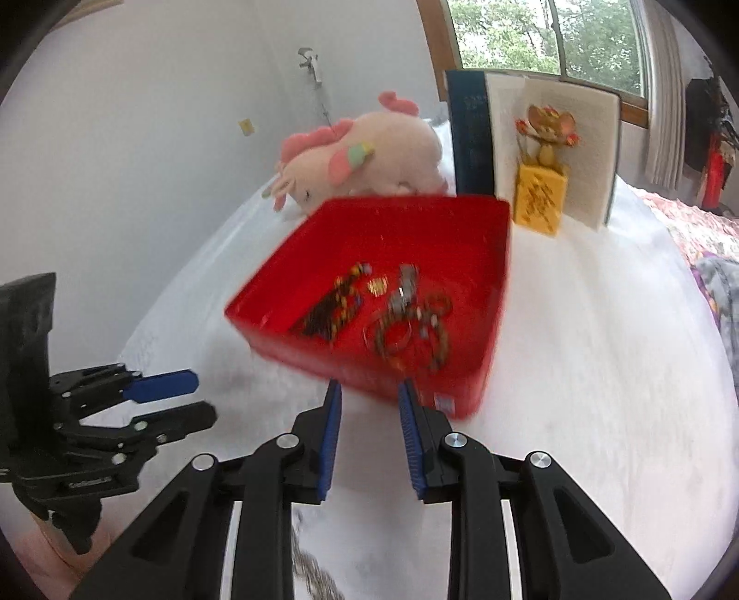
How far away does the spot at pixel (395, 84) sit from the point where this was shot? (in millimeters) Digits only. 1274
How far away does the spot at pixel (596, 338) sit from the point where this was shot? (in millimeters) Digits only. 206
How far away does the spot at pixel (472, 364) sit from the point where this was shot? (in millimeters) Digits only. 231
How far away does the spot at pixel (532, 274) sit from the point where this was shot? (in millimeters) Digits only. 281
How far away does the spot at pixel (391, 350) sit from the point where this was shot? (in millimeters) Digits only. 262
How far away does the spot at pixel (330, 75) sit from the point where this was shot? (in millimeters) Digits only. 1258
